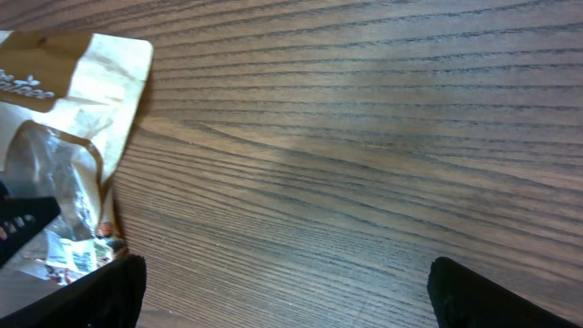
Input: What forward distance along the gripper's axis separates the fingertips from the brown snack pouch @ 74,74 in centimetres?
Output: roughly 15.2 centimetres
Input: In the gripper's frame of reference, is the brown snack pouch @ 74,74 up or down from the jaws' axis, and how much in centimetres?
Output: 4.1 centimetres up
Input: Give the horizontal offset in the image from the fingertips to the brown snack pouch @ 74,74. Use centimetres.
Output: 16.0 centimetres to the left
